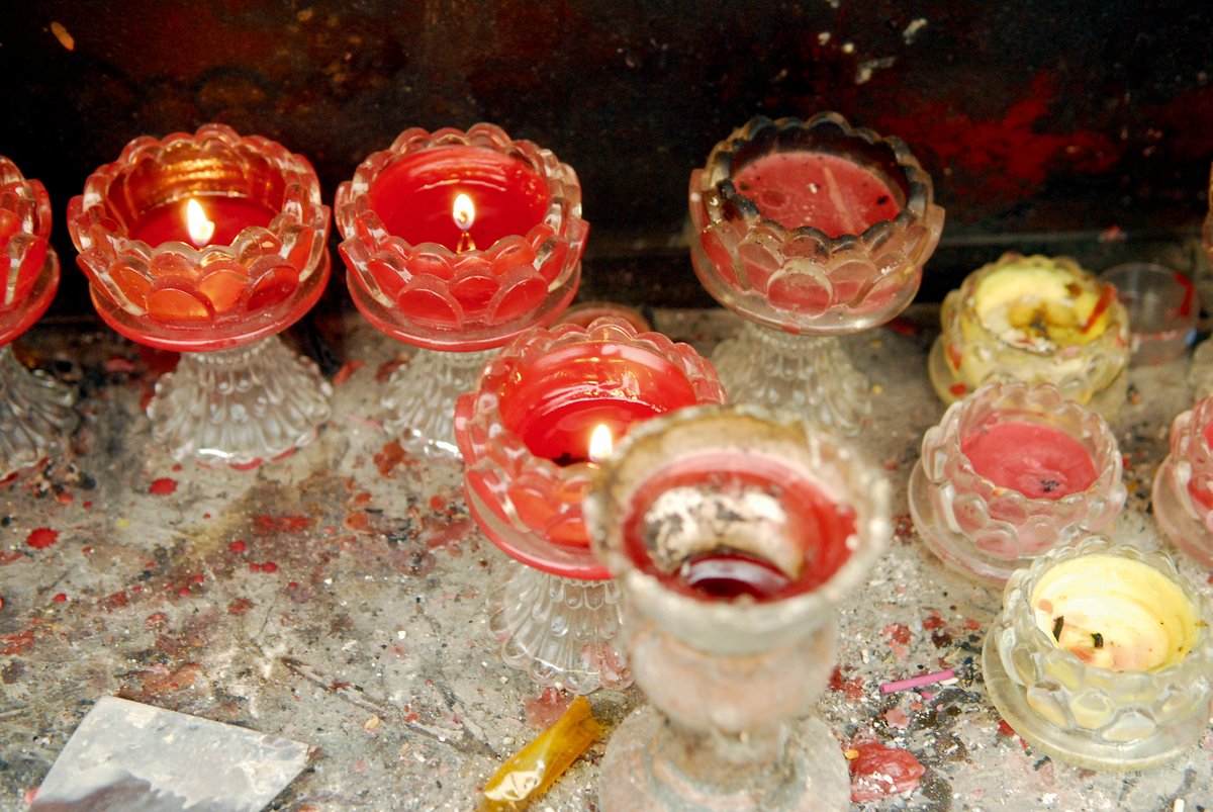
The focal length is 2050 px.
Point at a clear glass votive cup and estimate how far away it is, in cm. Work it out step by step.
Location: (1005, 502)
Opposite edges: (915, 521), (1114, 436)
Size in pixels = √((1114 - 915)² + (521 - 436)²) = 216 px
Physical size ≈ 6.3 cm
Depth = focal length · physical size / size in pixels = 2050 · 6.3 / 216 = 59.8 cm
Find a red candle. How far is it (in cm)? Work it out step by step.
Location: (588, 397)
Opposite edges: (503, 419), (685, 375)
Size in pixels = √((685 - 503)² + (419 - 375)²) = 187 px
Physical size ≈ 4.9 cm
Depth = focal length · physical size / size in pixels = 2050 · 4.9 / 187 = 53.7 cm
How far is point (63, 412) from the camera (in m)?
0.63
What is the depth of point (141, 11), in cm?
59.4
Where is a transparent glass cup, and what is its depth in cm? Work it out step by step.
Location: (213, 289)
Opposite edges: (172, 133), (260, 461)
Size in pixels = √((260 - 172)² + (461 - 133)²) = 340 px
Physical size ≈ 9.8 cm
Depth = focal length · physical size / size in pixels = 2050 · 9.8 / 340 = 59.1 cm
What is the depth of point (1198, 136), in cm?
65.4
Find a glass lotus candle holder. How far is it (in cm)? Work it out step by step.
Location: (557, 477)
Opposite edges: (532, 678), (586, 328)
Size in pixels = √((586 - 532)² + (678 - 328)²) = 354 px
Physical size ≈ 9.3 cm
Depth = focal length · physical size / size in pixels = 2050 · 9.3 / 354 = 53.9 cm
